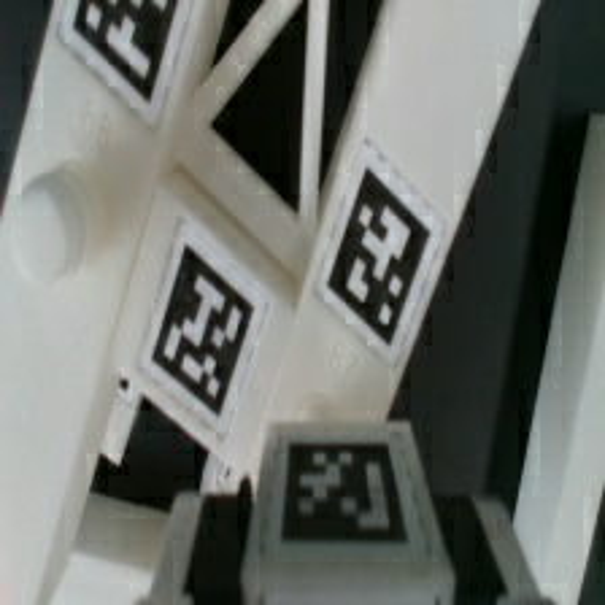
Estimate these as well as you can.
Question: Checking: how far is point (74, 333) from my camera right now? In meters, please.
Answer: 0.112 m

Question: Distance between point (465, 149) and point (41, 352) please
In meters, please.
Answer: 0.115 m

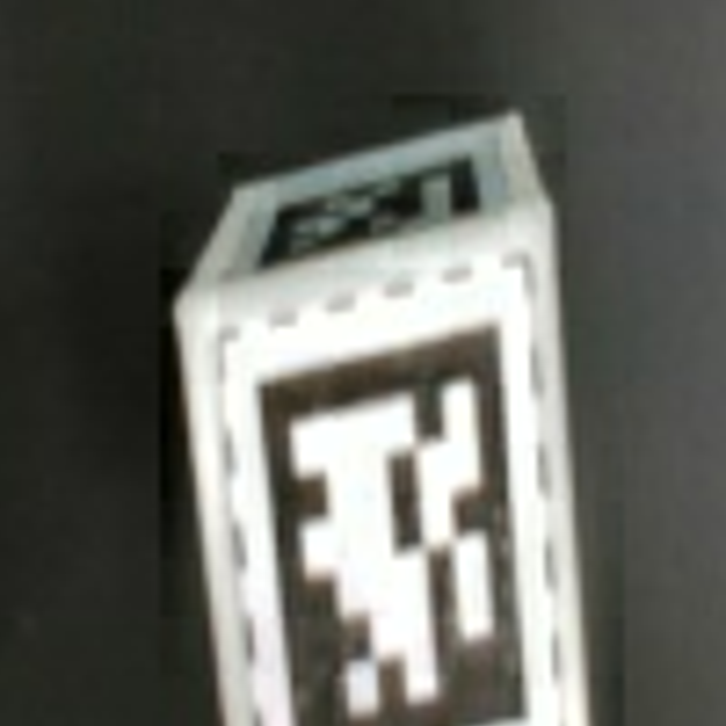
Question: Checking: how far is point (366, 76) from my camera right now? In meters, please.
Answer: 0.120 m

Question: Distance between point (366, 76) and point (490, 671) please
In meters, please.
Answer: 0.040 m

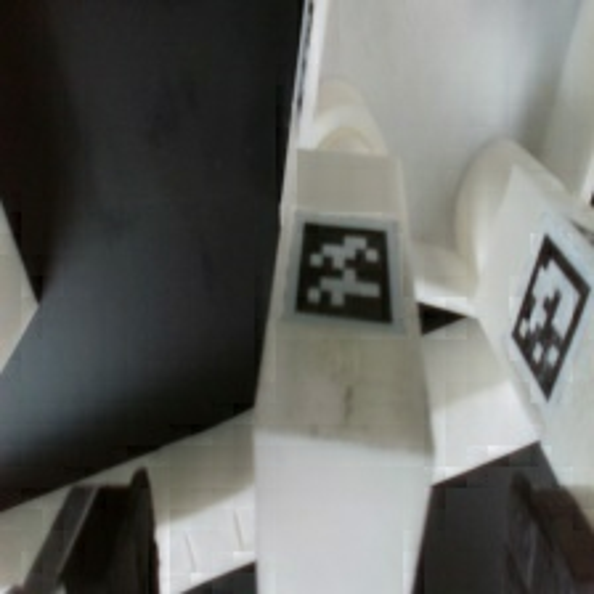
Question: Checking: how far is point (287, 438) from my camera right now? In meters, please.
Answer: 0.066 m

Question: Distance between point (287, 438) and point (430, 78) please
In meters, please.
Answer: 0.117 m

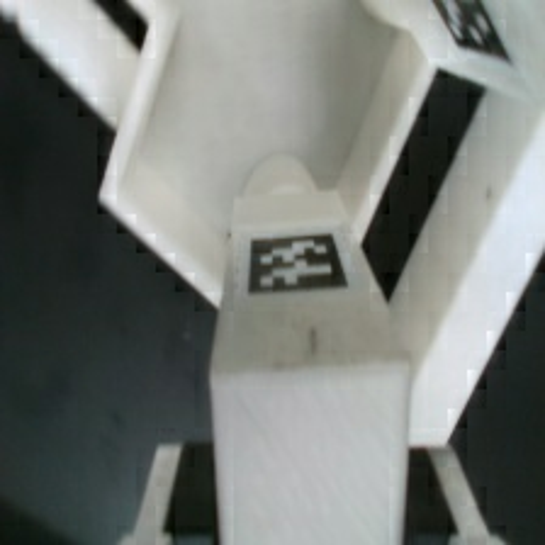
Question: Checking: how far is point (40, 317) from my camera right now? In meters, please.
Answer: 0.145 m

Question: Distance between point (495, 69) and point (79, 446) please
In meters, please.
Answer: 0.162 m

